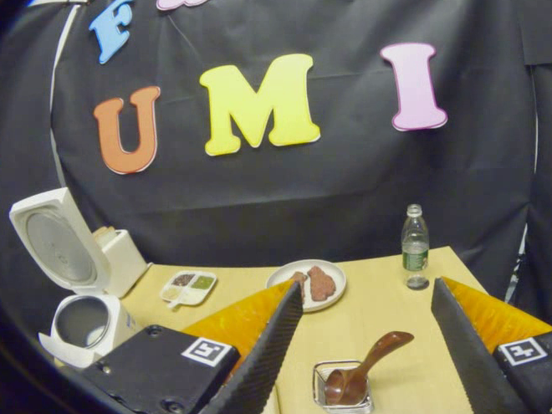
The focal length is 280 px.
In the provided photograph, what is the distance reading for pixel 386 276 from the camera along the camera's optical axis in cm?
60.4

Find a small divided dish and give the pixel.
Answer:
(187,286)

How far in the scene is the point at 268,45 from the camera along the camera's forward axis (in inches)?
27.56

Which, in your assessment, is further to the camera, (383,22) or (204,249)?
(204,249)

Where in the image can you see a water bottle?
[415, 246]

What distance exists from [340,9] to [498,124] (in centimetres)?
68.6

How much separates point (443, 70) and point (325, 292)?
31.32 inches

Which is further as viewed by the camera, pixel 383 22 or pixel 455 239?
pixel 455 239

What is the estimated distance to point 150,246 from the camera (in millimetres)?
930

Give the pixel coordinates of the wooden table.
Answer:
[404,409]

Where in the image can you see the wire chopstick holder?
(349, 411)

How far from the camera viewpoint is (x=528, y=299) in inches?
26.44

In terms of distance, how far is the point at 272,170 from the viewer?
0.794 m

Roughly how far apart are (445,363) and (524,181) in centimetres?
77.7

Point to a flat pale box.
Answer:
(269, 405)

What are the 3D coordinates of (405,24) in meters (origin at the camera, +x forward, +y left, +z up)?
(0.599, -0.360, 0.666)

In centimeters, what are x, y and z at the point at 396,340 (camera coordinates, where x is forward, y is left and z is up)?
(24.6, -11.8, -17.6)

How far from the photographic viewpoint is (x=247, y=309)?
123 millimetres

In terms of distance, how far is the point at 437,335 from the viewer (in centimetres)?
38.0

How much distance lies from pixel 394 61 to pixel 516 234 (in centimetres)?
84.2

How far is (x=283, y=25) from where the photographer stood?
67.3 centimetres
